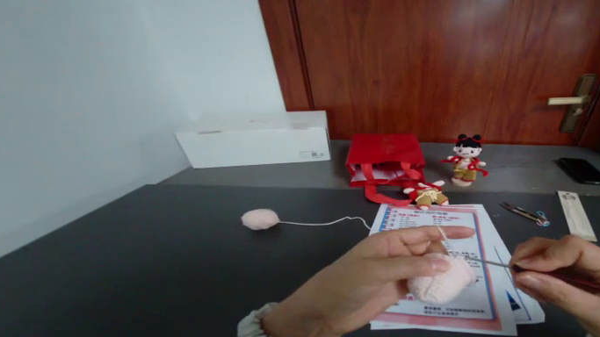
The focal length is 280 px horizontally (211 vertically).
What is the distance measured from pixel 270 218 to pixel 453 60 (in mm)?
757

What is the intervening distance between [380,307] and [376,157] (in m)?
0.496

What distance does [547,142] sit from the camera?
734mm

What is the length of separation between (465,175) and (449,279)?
50.2cm

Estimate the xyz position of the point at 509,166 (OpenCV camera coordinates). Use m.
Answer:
(0.575, -0.012, 0.651)

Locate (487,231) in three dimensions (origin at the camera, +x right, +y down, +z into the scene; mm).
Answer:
(307, 146, 399)

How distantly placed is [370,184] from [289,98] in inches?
21.21

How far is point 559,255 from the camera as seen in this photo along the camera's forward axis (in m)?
0.117

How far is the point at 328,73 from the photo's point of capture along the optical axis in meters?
0.909

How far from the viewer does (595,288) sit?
0.352ft

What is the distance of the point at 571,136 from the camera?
2.287 ft

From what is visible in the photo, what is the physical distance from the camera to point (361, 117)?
955 mm

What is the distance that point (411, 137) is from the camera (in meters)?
0.713

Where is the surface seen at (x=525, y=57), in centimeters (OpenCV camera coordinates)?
(63.2, -44.4, 65.9)

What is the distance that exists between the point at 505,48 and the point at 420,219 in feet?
2.362

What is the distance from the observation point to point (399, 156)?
2.067 feet

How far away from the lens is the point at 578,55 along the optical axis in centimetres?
59.3
